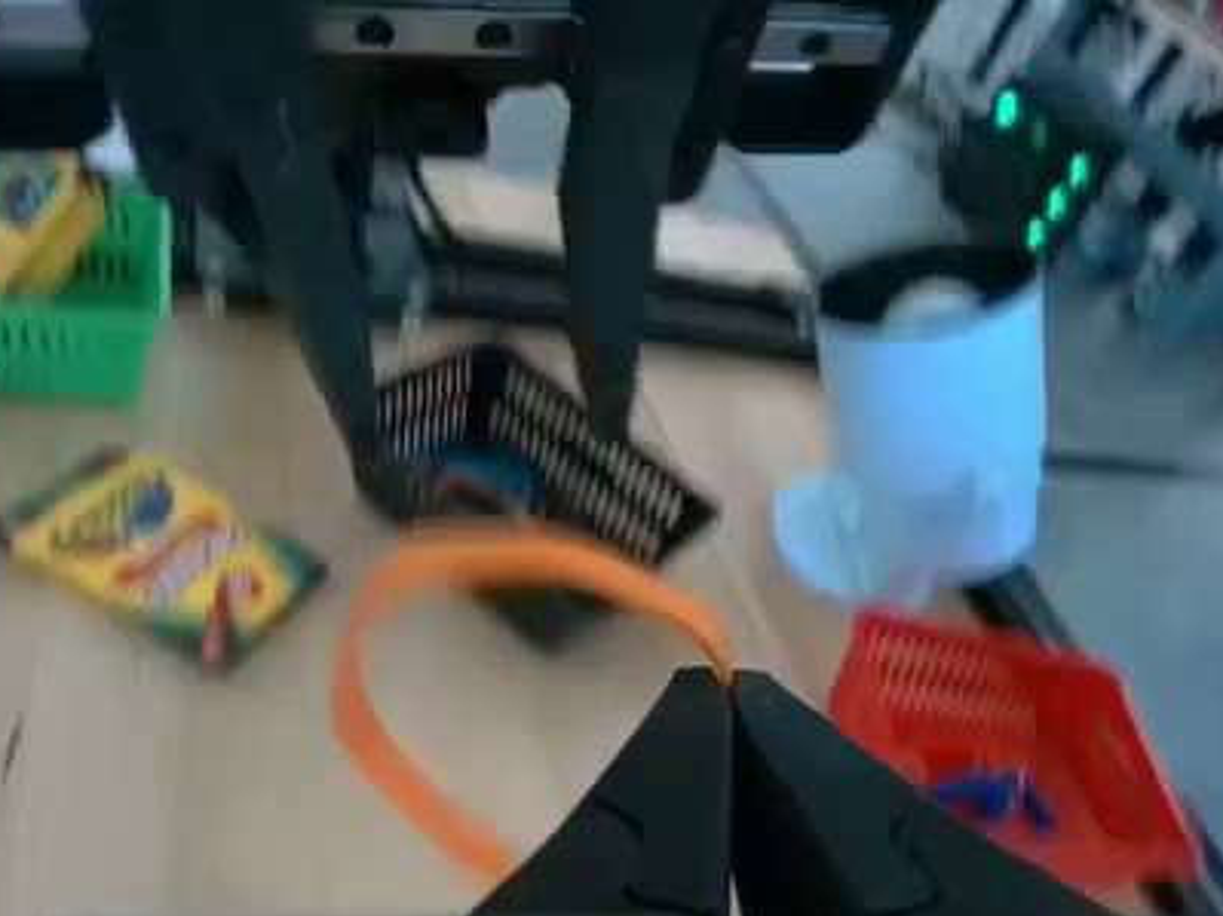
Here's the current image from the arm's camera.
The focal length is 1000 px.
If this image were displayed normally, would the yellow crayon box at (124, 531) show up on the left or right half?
Left.

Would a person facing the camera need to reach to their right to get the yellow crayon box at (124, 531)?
Yes.

